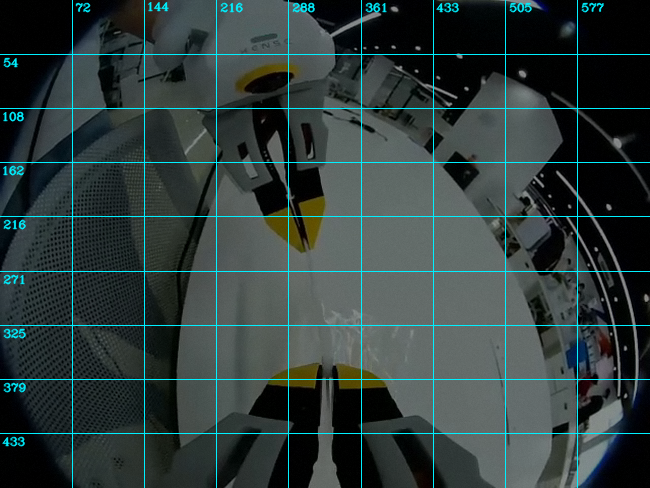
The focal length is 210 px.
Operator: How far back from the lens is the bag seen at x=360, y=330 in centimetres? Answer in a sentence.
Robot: From the viewpoint of this photo, the bag seen at x=360, y=330 is 25.9 centimetres away.
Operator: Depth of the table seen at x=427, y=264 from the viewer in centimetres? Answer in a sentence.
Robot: Seen from the camera, the table seen at x=427, y=264 lies at a depth of 40.8 centimetres.
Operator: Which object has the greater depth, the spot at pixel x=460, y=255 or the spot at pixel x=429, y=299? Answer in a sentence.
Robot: As for the spot at pixel x=460, y=255 and the spot at pixel x=429, y=299, the farther away is the spot at pixel x=460, y=255.
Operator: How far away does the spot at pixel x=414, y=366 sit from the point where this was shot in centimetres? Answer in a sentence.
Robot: The spot at pixel x=414, y=366 has a depth from the camera of 25.6 centimetres.
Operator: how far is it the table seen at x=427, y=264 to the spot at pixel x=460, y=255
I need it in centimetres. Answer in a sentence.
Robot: The distance separating the table seen at x=427, y=264 and the spot at pixel x=460, y=255 is roughly 20.2 centimetres.
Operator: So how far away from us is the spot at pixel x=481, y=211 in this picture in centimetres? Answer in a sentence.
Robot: The spot at pixel x=481, y=211 is at a depth of 203.3 centimetres.
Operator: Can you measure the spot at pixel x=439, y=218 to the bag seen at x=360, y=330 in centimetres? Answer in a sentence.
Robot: The direct distance between the spot at pixel x=439, y=218 and the bag seen at x=360, y=330 works out to 50.8 centimetres.
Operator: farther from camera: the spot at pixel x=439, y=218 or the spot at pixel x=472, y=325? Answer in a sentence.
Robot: Comparing how far the spot at pixel x=439, y=218 and the spot at pixel x=472, y=325 are from the camera, the farther is the spot at pixel x=439, y=218.
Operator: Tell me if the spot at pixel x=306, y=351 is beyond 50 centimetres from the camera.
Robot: No.
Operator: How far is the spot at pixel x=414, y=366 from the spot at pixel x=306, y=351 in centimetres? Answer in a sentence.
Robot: A string stretched from the spot at pixel x=414, y=366 to the spot at pixel x=306, y=351 would measure 16.0 centimetres.
